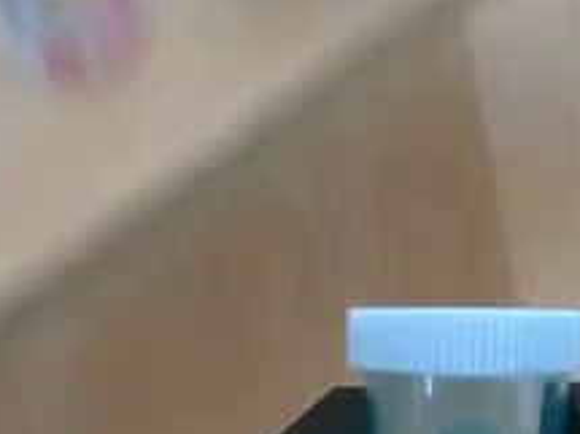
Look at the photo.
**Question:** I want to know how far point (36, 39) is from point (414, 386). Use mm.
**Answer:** 114 mm

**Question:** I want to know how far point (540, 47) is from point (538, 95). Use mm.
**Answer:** 30 mm

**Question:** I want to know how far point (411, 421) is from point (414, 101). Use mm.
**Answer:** 288 mm

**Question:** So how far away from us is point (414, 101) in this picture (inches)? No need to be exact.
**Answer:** 14 in

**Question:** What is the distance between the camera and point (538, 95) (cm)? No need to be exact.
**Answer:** 36 cm

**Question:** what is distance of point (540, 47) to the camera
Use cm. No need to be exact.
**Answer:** 38 cm

